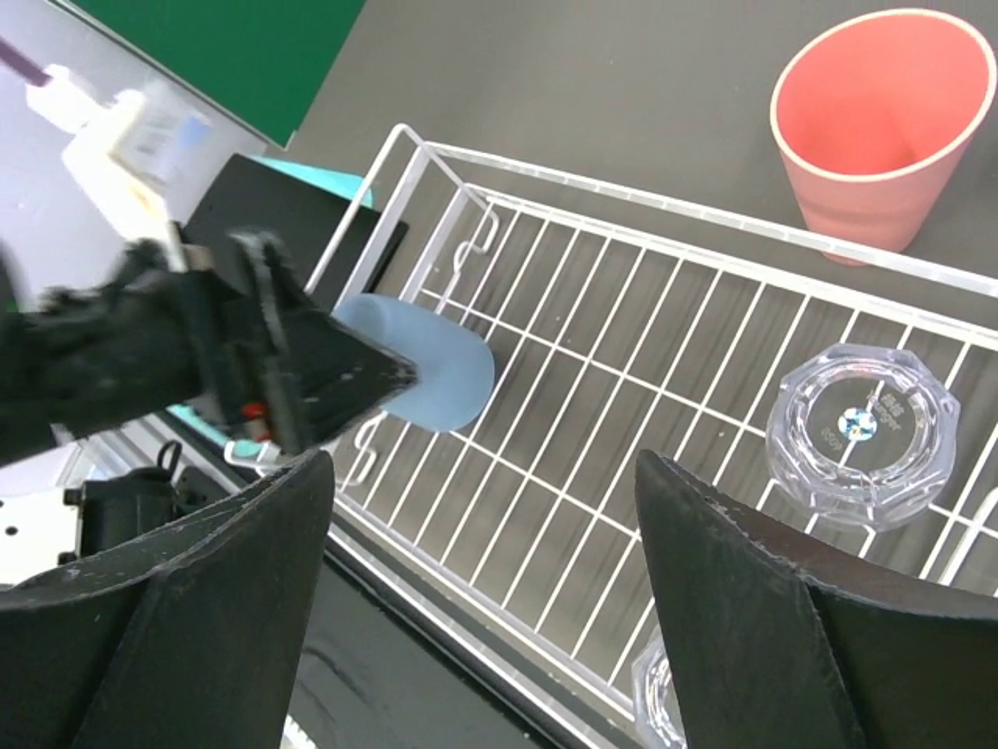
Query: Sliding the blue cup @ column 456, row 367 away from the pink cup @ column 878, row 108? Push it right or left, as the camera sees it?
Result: left
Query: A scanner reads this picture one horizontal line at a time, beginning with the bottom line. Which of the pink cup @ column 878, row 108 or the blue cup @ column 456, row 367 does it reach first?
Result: the blue cup
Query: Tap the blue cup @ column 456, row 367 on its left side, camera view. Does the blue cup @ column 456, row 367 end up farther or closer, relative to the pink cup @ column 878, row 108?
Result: closer
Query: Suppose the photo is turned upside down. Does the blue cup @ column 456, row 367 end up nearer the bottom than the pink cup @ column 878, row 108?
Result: no
